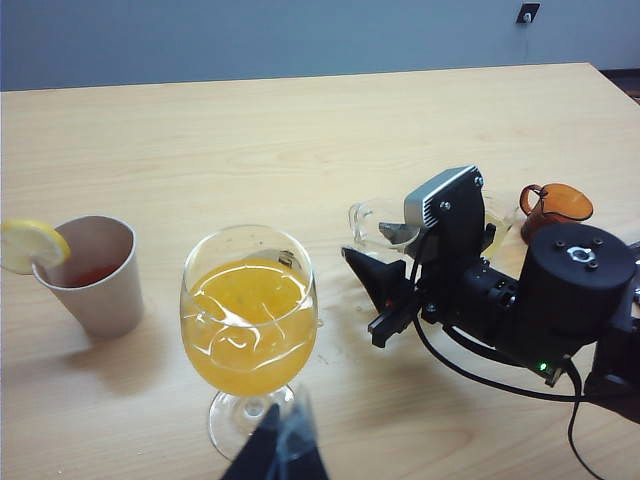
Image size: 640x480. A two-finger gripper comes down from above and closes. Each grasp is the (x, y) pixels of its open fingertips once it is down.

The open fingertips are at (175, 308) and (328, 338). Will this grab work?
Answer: Yes

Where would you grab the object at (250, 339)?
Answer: [[168, 329], [328, 318]]

